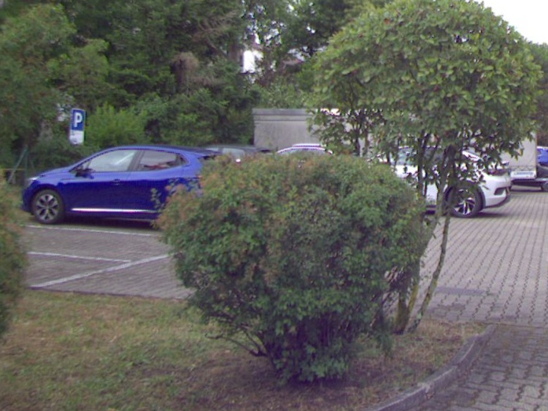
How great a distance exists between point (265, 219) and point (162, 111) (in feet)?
62.8

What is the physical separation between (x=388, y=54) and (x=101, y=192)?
876cm

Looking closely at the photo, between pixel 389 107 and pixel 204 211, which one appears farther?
pixel 389 107

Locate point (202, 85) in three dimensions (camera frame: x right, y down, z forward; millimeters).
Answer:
(-2095, -3502, 23845)

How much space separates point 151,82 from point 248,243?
791 inches

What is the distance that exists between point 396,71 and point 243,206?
83.8 inches

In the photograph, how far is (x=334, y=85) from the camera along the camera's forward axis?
21.5 ft

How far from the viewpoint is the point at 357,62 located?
18.9 feet

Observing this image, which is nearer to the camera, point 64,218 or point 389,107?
point 389,107

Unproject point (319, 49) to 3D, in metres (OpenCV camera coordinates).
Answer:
(0.36, -1.18, 6.07)

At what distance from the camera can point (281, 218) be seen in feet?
13.0

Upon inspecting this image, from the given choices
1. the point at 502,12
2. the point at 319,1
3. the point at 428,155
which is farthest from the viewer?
the point at 319,1

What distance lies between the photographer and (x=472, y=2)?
5519mm

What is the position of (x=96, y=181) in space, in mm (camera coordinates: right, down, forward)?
(-2996, -415, 14074)

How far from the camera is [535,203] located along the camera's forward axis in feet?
68.4

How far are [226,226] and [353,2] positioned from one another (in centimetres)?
5131

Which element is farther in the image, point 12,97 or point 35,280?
point 12,97

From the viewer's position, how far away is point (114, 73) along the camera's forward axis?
76.2 ft

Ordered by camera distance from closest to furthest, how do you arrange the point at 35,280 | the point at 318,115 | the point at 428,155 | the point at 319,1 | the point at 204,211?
the point at 204,211 → the point at 318,115 → the point at 428,155 → the point at 35,280 → the point at 319,1

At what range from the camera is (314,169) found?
431 cm

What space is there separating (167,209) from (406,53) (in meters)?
2.28

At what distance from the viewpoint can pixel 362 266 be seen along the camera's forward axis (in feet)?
34.0

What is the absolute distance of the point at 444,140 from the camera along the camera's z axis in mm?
5612
